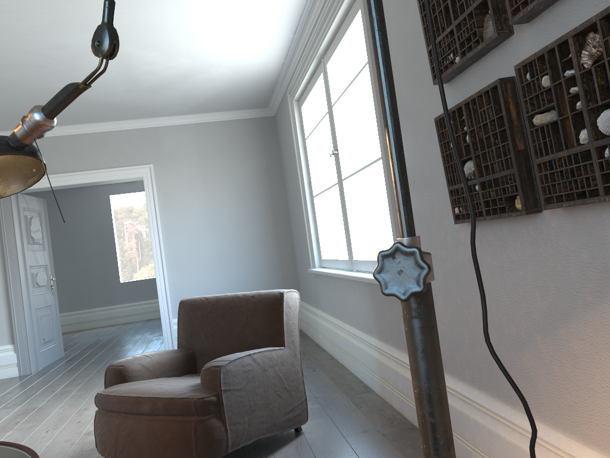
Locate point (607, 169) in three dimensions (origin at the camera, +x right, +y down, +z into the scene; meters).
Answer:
(0.70, -0.13, 1.22)

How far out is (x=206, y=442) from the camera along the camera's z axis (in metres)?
2.27

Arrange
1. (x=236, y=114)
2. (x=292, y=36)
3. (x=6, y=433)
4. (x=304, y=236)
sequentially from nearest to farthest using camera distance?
(x=6, y=433) → (x=292, y=36) → (x=304, y=236) → (x=236, y=114)

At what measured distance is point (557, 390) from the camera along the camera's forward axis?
161 centimetres

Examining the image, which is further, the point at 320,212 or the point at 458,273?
the point at 320,212

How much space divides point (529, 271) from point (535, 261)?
5 centimetres

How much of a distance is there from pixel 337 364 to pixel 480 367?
2410 mm

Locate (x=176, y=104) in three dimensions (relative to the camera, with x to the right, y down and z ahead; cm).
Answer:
(-142, -134, 581)

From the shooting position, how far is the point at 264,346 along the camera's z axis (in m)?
2.86

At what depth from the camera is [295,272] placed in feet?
21.3

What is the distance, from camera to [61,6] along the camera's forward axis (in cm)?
337

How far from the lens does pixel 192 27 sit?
12.9ft

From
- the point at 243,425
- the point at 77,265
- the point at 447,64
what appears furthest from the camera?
the point at 77,265

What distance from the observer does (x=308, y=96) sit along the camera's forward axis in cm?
472

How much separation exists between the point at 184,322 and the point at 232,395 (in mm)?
902

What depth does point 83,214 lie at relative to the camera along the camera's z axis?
32.6ft

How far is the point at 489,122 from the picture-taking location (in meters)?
1.66

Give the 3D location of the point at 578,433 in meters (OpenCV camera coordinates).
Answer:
(0.80, 0.61, 1.54)

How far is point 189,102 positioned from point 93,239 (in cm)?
518

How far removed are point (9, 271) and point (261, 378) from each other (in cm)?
454

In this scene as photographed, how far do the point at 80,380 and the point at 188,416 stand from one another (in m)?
3.39

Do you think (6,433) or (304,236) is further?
(304,236)

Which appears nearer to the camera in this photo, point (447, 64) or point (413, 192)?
point (447, 64)
